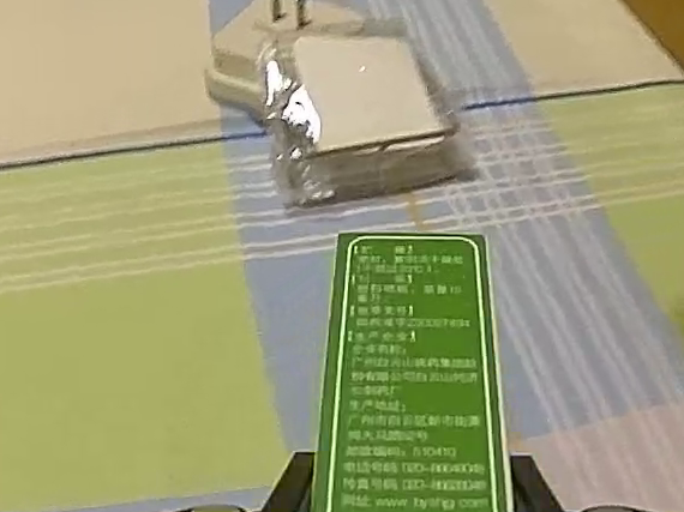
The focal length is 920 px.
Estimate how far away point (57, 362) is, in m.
0.29
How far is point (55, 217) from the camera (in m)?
0.33
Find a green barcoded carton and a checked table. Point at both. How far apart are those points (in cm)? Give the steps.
Green barcoded carton: at (408, 404), depth ≈ 14.4 cm
Checked table: at (42, 164), depth ≈ 35.0 cm
Difference across the image ≈ 17.7 cm
Depth difference = 35.0 - 14.4 = 20.6 cm
Total distance = √(difference across the image² + depth difference²) = √(17.7² + 20.6²) = 27.2 cm
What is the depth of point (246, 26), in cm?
37.8
